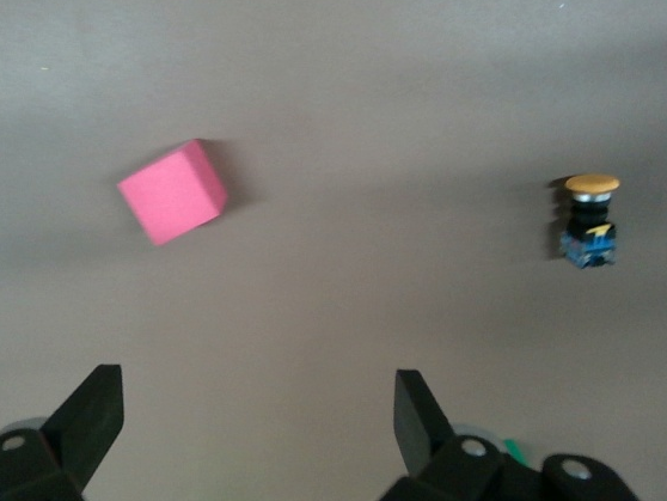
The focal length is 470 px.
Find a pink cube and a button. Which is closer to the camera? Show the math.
Pink cube: pixel (173, 191), depth: about 36.3 cm
Button: pixel (589, 220), depth: about 40.0 cm
Compare the depths: 36.3 < 40.0
Answer: pink cube
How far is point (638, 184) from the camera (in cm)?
42.0
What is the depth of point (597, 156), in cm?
41.3
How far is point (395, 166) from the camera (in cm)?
41.6
